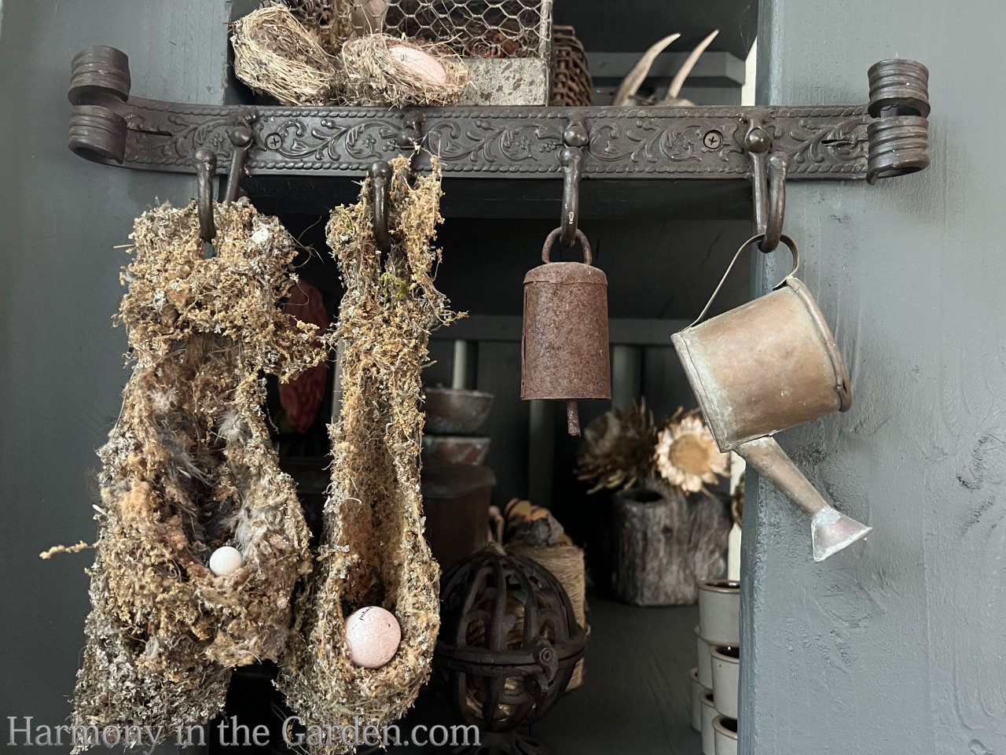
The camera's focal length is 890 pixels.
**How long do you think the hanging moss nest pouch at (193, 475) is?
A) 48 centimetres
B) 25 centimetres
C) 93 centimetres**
B

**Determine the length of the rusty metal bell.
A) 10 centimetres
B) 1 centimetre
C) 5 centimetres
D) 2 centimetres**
A

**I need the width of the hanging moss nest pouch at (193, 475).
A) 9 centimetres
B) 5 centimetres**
A

